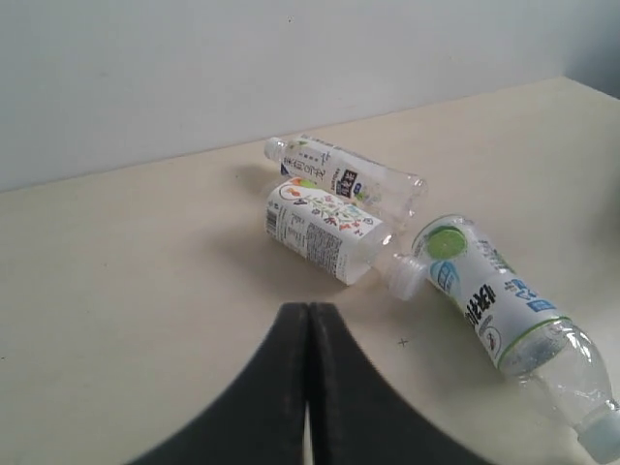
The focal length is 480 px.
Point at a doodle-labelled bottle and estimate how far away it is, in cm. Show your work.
Pixel: (324, 231)
Endpoints: (268, 200), (421, 283)
Span in the image = √((421 − 268)² + (283 − 200)²) = 174 px
Actual span ≈ 17.0 cm
Distance from the camera = focal length × actual span ÷ span in the image = 480 × 17.0 ÷ 174 = 46.9 cm
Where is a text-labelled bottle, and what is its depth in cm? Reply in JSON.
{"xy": [344, 177], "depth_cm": 53.5}
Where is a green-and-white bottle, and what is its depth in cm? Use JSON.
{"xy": [498, 309], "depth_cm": 38.1}
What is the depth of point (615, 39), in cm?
98.6
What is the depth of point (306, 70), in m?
0.665
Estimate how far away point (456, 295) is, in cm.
42.0
